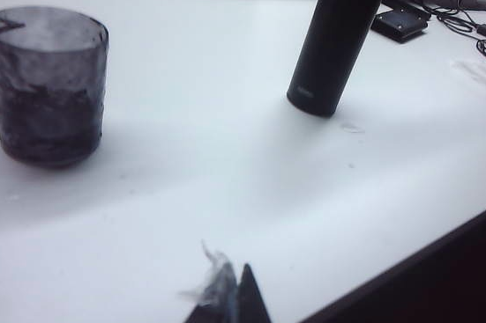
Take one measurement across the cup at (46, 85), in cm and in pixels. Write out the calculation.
Real size ≈ 12.1 cm
Endpoints: (46, 6), (46, 167)
Size in the image = 167 - 6 = 161 px
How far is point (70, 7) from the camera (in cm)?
54.0
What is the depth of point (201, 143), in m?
0.375
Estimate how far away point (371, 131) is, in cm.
48.0
